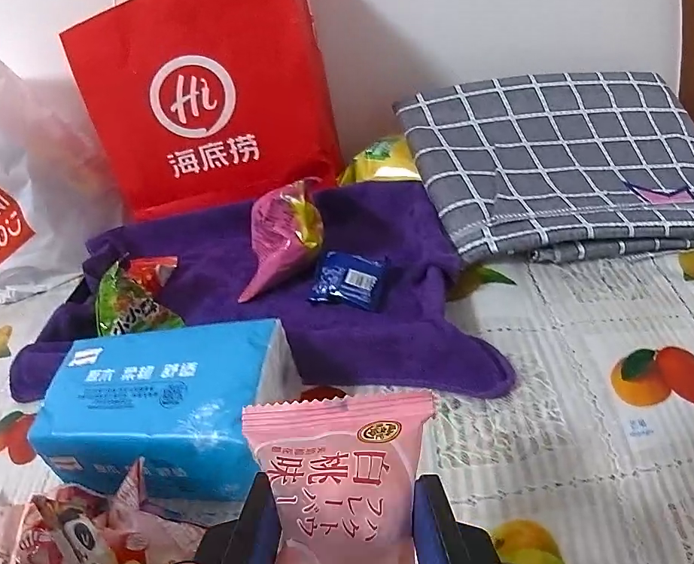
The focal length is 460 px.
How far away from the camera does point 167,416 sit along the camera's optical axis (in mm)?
213

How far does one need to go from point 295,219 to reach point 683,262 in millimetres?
340

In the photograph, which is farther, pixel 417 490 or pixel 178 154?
pixel 178 154

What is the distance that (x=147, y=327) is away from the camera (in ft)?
1.151

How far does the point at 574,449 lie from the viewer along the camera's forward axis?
0.221 m

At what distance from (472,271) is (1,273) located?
52.6 cm

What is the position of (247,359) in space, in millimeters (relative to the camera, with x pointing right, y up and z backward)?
(-52, -40, -236)

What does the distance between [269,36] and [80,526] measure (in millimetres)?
389

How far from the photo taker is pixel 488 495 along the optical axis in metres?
0.211

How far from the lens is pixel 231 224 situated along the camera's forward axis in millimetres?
461

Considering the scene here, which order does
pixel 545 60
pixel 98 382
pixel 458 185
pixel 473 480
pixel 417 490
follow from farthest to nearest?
pixel 545 60
pixel 458 185
pixel 98 382
pixel 473 480
pixel 417 490

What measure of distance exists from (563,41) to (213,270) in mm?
470

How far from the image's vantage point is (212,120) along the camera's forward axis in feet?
1.354

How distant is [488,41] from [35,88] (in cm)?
55.9

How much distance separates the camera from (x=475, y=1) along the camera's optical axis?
44.0 centimetres

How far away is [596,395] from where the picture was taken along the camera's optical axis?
9.71 inches

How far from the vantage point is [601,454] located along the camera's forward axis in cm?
21.5

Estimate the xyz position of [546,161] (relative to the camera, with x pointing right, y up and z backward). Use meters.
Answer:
(0.190, 0.124, -0.414)

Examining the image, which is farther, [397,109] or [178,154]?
[397,109]

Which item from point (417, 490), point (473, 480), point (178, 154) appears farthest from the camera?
point (178, 154)

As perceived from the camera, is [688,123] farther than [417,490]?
Yes

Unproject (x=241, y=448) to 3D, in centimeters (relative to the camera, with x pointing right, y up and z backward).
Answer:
(-4.9, -7.5, -20.0)

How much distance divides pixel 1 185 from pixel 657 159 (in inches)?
27.27
